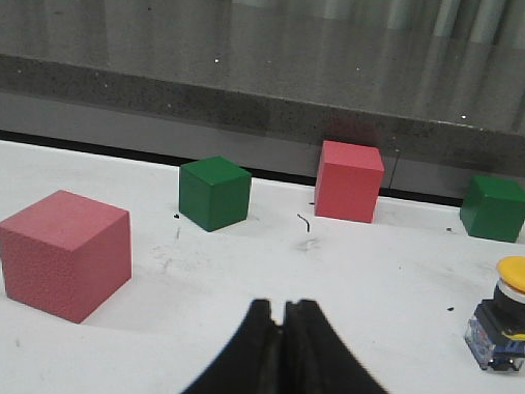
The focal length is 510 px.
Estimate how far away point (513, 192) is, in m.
0.52
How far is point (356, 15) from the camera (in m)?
1.11
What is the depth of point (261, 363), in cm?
9.1
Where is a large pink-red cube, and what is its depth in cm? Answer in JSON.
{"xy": [64, 253], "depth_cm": 31.3}
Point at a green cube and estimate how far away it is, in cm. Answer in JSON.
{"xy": [495, 207], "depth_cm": 50.6}
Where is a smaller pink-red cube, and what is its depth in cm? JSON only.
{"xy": [350, 180], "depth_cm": 49.5}
